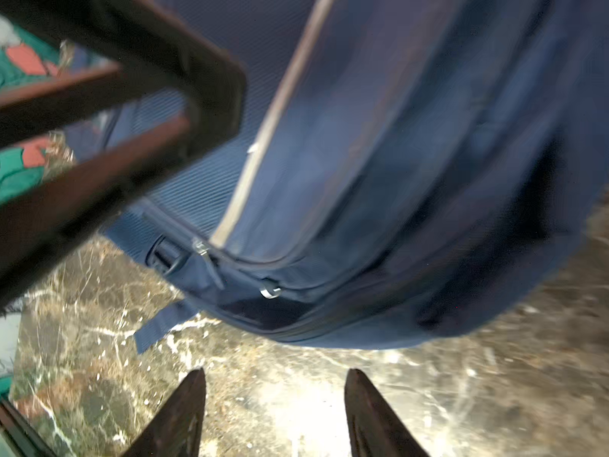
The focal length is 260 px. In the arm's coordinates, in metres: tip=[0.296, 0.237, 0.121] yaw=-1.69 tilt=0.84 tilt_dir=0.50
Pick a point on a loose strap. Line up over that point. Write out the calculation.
Loose strap: pixel (163, 324)
Where the gripper would land: (350, 336)
Offset right in the picture ≈ -0.200 m
Offset up in the picture ≈ -0.004 m
Picture right, in the arm's axes = (cos(yaw), sin(yaw)) = (cos(-1.69), sin(-1.69)) = (-0.119, -0.993)
Picture up, in the arm's axes = (-sin(yaw), cos(yaw)) = (0.993, -0.119)
Move = offset right · picture right + offset up · picture up = -0.200 · (-0.119, -0.993) + (-0.004) · (0.993, -0.119) = (0.020, 0.199) m
Goal = tip + move = (0.296, 0.237) + (0.020, 0.199) = (0.316, 0.436) m
Length of the move = √(0.020² + 0.199²) = 0.200 m
Lined up before the move (within 0.02 m)? 0.200 ≥ 0.02, so no
